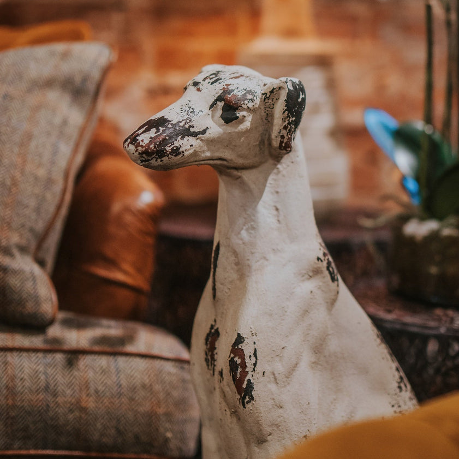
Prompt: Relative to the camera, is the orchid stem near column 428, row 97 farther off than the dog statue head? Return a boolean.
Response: True

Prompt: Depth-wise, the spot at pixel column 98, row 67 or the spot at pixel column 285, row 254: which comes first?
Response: The spot at pixel column 285, row 254.

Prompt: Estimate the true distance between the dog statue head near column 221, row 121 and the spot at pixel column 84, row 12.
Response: 4 feet.

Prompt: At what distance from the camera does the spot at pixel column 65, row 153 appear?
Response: 5 feet.

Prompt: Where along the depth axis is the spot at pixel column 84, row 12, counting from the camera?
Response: 8 feet.

